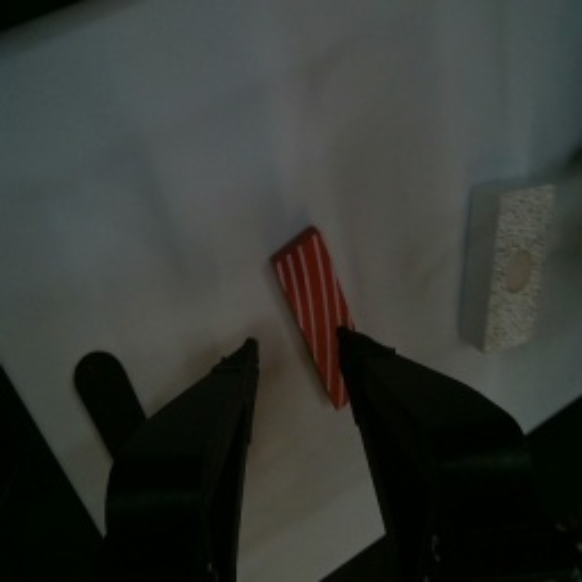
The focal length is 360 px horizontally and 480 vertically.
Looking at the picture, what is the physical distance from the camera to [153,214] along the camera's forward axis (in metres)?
0.159

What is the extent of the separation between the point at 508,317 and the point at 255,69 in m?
0.170

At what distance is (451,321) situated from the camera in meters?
0.216

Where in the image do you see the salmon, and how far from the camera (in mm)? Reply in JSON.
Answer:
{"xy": [314, 303], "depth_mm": 182}

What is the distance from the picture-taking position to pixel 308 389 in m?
0.203

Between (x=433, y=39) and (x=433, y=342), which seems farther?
(x=433, y=342)

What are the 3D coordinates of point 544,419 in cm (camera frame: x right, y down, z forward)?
(18.8, 7.0, 26.3)

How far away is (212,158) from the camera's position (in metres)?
0.159

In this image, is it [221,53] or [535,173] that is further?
[535,173]

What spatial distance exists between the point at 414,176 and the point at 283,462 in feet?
0.466

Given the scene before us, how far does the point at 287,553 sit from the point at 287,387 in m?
0.093

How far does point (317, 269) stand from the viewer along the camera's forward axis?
178 millimetres

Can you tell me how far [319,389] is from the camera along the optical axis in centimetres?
20.5

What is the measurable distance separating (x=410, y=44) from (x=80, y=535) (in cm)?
25.0

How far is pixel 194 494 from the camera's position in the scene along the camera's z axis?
6.9 cm

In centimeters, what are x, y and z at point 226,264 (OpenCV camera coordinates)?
(-3.2, -1.0, 17.3)

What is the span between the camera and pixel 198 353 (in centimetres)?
18.1
